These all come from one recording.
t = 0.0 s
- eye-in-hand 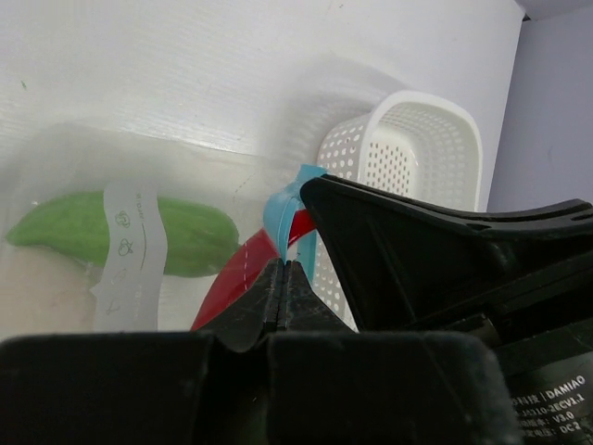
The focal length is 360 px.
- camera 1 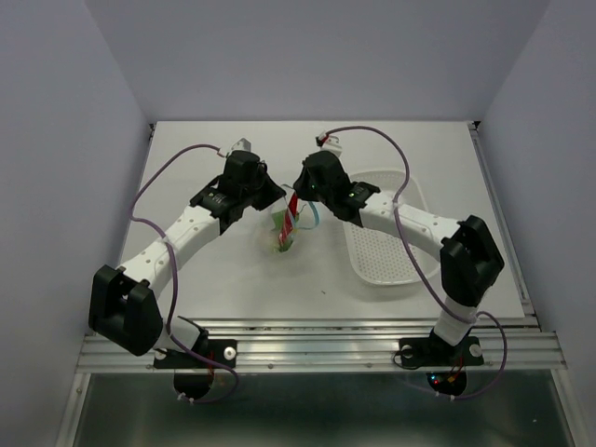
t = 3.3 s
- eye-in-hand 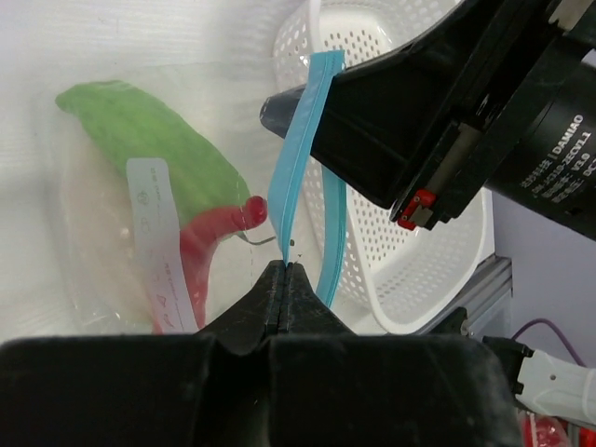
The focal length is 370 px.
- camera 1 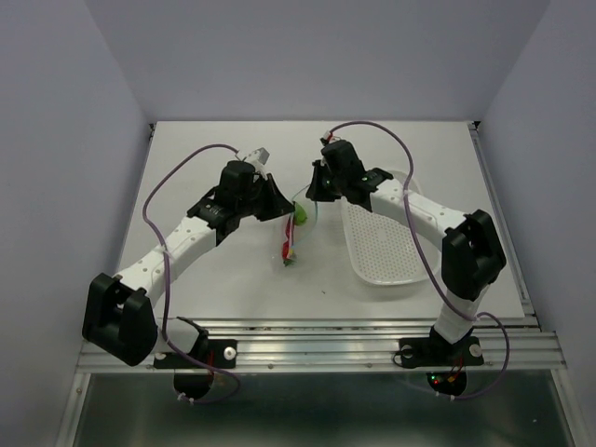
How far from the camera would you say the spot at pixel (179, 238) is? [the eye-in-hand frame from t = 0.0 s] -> 12.2 inches.
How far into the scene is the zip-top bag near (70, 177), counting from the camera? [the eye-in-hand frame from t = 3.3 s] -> 9.6 inches.
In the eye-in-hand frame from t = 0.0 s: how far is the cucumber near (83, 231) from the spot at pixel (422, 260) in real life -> 9.1 inches.
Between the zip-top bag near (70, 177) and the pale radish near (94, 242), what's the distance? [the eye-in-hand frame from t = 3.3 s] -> 1.8 inches.
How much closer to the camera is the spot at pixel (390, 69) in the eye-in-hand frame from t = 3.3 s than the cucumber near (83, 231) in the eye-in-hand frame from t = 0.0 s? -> 4.4 inches.
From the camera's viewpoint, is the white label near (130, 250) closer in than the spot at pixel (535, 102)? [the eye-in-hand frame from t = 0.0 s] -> Yes.
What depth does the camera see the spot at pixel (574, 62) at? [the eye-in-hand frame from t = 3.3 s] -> 4.1 inches.
